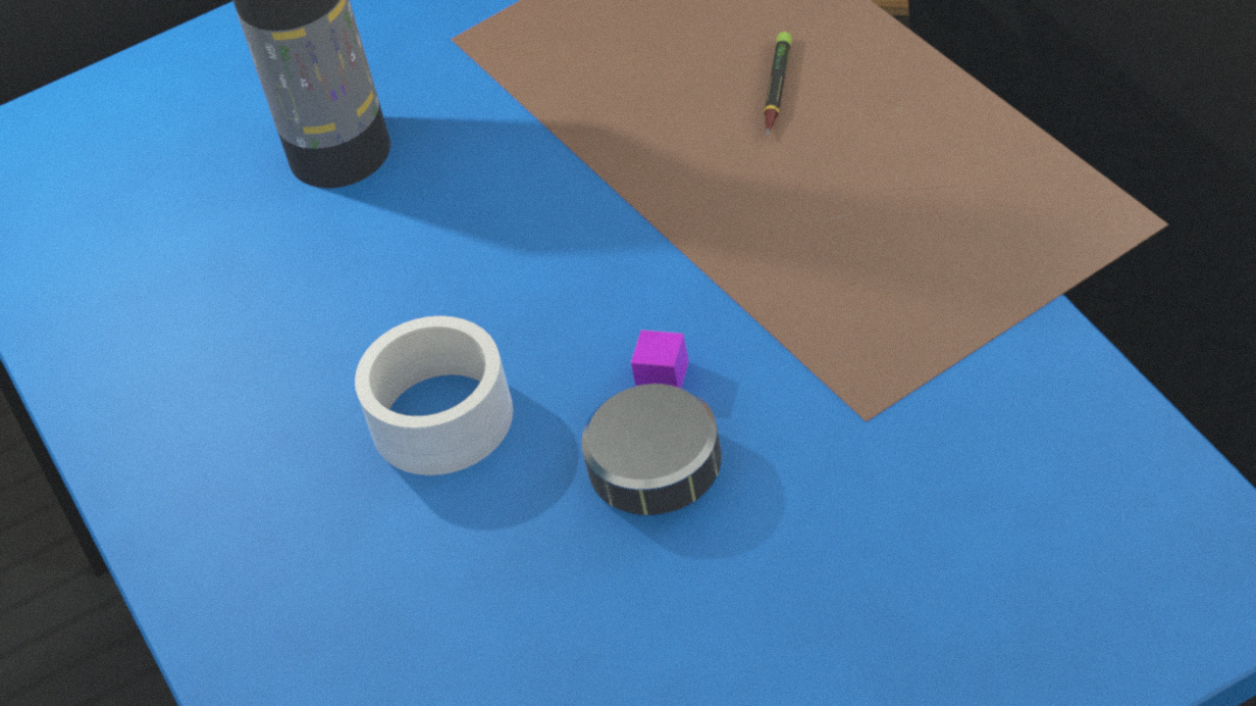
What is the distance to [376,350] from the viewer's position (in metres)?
1.576

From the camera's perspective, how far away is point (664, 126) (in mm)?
1748

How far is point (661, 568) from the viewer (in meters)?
1.488

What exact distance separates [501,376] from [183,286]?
28.2cm

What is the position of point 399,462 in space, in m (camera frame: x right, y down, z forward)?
(-0.146, 0.070, 1.564)

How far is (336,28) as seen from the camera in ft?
5.457

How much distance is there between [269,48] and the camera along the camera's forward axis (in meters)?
1.660

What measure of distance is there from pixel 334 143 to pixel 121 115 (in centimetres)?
21.4

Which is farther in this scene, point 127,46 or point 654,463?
point 127,46

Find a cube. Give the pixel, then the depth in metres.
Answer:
[659, 358], 1.563 metres

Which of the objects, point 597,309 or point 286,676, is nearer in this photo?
point 286,676

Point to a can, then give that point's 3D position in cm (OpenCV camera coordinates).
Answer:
(652, 449), at (1.5, 6.0, 150.6)

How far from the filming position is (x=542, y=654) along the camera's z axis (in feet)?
4.784

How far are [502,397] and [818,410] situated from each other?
202 millimetres

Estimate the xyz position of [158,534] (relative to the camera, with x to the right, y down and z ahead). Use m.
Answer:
(-0.301, 0.117, 1.562)

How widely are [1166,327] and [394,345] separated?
82.7 centimetres

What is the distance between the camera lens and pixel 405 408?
5.264 feet

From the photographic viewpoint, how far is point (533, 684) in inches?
56.87

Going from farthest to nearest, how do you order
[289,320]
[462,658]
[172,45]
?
1. [172,45]
2. [289,320]
3. [462,658]
